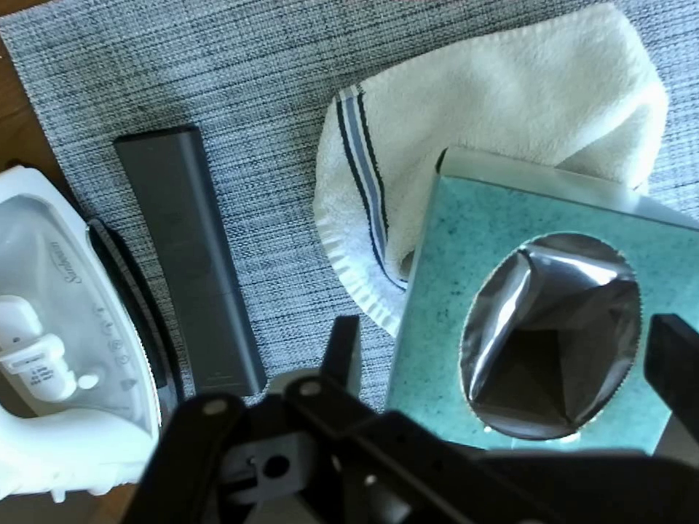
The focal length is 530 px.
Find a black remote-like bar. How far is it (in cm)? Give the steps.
Position in the image: (187, 255)
Edge pixels: (163, 273), (230, 251)
Size in the image = √((230 − 163)² + (273 − 251)²) = 71 px
Physical size ≈ 4.5 cm
Distance from the camera = focal length × physical size ÷ size in the image = 530 × 4.5 ÷ 71 = 33.6 cm
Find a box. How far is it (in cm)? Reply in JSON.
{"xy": [435, 291], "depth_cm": 19.9}
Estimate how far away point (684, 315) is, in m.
0.19
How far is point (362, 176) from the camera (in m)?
0.32
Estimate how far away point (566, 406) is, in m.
0.21
